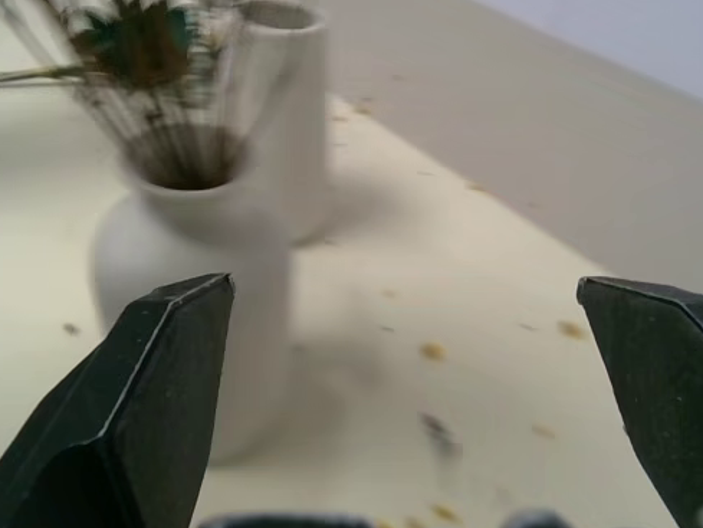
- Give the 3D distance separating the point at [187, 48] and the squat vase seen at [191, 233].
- ~2.3 inches
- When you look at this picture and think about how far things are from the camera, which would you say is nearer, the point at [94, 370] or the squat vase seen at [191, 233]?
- That's the point at [94, 370].
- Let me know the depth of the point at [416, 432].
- Close to 11.3 inches.
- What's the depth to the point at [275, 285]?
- It's about 8.6 inches away.
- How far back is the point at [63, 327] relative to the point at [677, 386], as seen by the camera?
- Depth difference is 9.1 inches.
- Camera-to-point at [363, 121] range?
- The camera is 20.9 inches from the point at [363, 121].
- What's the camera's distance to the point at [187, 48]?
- Roughly 6.9 inches.
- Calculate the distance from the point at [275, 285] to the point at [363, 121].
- My estimate is 13.6 inches.
